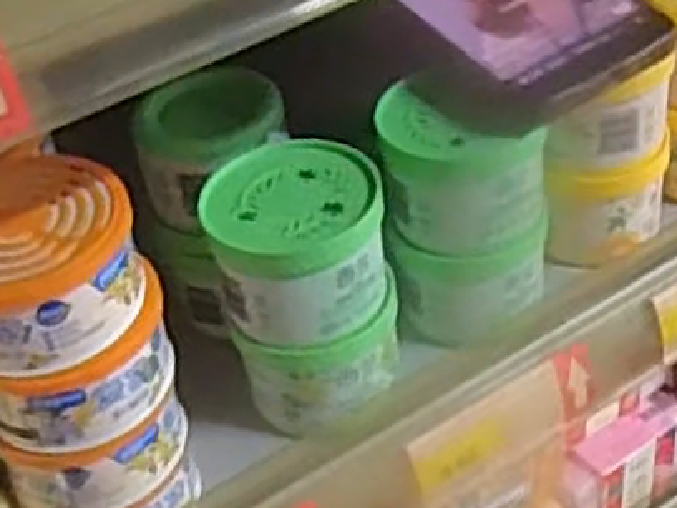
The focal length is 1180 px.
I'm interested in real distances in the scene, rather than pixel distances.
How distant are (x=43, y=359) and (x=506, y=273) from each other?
0.20 m

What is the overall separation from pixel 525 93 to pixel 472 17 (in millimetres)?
53

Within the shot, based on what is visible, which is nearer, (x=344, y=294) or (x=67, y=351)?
(x=67, y=351)

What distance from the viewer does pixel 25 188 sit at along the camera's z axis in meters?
0.38

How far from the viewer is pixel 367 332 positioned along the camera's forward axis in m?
0.45

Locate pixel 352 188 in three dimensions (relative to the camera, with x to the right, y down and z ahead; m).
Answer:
(0.005, -0.024, 0.428)

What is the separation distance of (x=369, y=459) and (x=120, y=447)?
0.379 ft

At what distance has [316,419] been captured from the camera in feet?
1.53

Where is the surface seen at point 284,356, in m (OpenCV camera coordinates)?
(-0.020, 0.039, 0.450)

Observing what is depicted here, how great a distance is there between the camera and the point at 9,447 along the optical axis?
1.324 ft

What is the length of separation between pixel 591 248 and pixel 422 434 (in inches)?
4.33

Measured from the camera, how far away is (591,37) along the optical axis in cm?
45.2

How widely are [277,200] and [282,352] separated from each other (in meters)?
0.06

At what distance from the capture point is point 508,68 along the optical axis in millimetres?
447

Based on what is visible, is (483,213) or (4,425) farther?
(483,213)

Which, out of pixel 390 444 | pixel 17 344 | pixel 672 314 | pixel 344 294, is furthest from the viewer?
pixel 672 314

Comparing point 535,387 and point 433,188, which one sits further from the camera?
point 535,387

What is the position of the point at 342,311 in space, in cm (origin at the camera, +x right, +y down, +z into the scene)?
(0.2, 2.1, 43.6)

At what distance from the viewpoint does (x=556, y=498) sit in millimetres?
605

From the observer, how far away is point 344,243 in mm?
418

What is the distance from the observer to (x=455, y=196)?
44.9cm

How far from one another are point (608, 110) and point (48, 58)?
0.837ft

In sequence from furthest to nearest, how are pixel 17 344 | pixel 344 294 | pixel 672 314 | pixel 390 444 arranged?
pixel 672 314 → pixel 390 444 → pixel 344 294 → pixel 17 344
